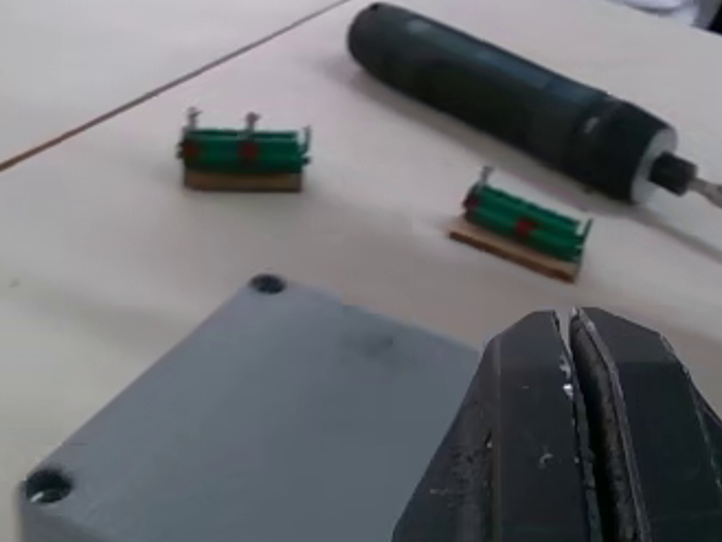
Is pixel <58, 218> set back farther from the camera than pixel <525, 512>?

yes

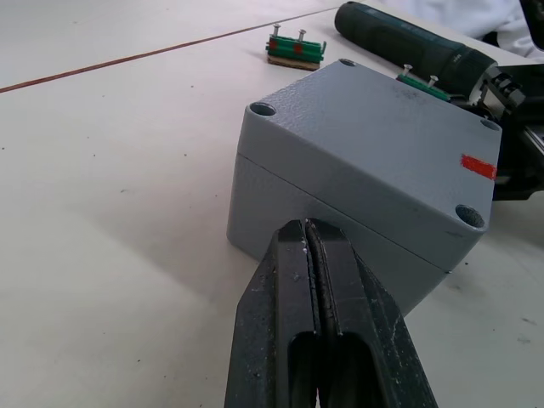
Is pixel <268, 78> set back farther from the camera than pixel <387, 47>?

no

